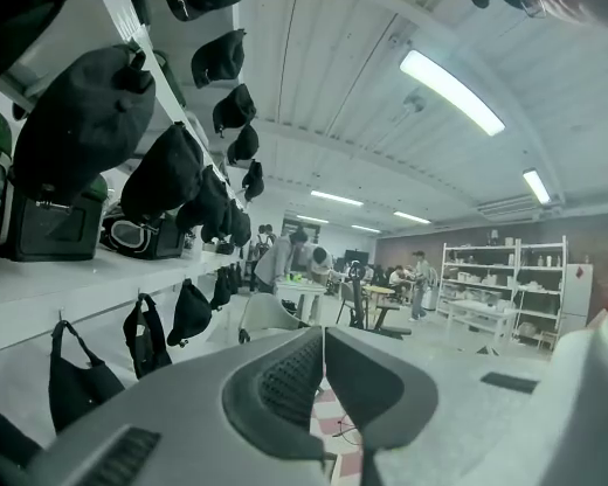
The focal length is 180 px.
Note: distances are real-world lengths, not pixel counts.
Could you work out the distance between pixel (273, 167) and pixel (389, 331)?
approx 3.55 metres
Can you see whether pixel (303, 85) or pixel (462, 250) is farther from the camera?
Pixel (462, 250), it's more distant.
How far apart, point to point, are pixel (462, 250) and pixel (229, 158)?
I get 4.97 metres.
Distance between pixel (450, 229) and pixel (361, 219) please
I get 2.45 metres.
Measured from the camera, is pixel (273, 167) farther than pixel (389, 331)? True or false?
True
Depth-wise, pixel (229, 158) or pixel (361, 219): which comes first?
Pixel (229, 158) is in front.
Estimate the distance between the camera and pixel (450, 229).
3.74 metres or so.
